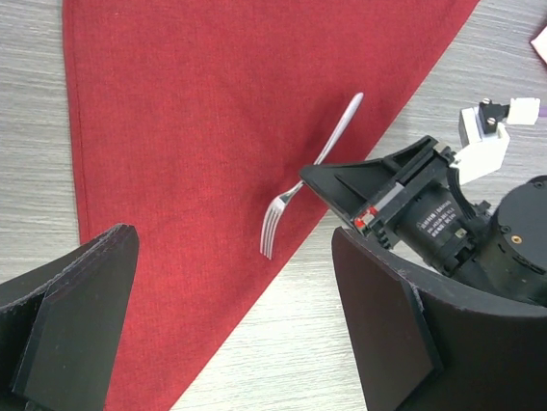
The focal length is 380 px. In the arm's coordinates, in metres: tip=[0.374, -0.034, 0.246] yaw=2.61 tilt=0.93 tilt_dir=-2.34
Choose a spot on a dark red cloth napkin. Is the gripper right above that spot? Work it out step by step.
Dark red cloth napkin: at (213, 85)
Going straight down, the gripper lands at: (166, 209)
Error right in the image ≈ 0.044 m
Error up in the image ≈ 0.124 m
Image right, in the arm's axes = (cos(yaw), sin(yaw)) = (cos(2.61), sin(2.61)) = (-0.862, 0.507)
Image up, in the arm's axes = (-sin(yaw), cos(yaw)) = (-0.507, -0.862)
Move = error right · image right + error up · image up = 0.044 · (-0.862, 0.507) + 0.124 · (-0.507, -0.862) = (-0.101, -0.085) m
Goal = tip + move = (0.374, -0.034) + (-0.101, -0.085) = (0.273, -0.119) m
Distance to move = √((-0.101)² + (-0.085)²) = 0.132 m
Lined up (within 0.02 m)? 0.132 ≥ 0.02, so no
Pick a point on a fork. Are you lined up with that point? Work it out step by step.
Fork: at (281, 201)
Going straight down, the gripper lands at: (166, 209)
Error right in the image ≈ 0.115 m
Error up in the image ≈ 0.007 m
Image right, in the arm's axes = (cos(yaw), sin(yaw)) = (cos(2.61), sin(2.61)) = (-0.862, 0.507)
Image up, in the arm's axes = (-sin(yaw), cos(yaw)) = (-0.507, -0.862)
Move = error right · image right + error up · image up = 0.115 · (-0.862, 0.507) + 0.007 · (-0.507, -0.862) = (-0.103, 0.052) m
Goal = tip + move = (0.374, -0.034) + (-0.103, 0.052) = (0.271, 0.018) m
Distance to move = √((-0.103)² + 0.052²) = 0.115 m
Lined up (within 0.02 m)? 0.115 ≥ 0.02, so no
